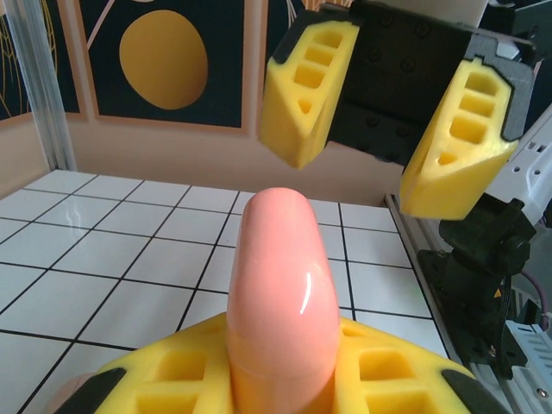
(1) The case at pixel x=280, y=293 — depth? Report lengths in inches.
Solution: 2.3 in
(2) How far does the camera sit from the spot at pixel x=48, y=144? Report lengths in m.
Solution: 0.735 m
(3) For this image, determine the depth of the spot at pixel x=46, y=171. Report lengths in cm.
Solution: 74.8 cm
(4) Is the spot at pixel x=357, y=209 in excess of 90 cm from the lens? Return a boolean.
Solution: False
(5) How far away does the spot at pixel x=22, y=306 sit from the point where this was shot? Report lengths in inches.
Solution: 15.3 in
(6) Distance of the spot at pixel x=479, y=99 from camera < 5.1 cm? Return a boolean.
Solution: False
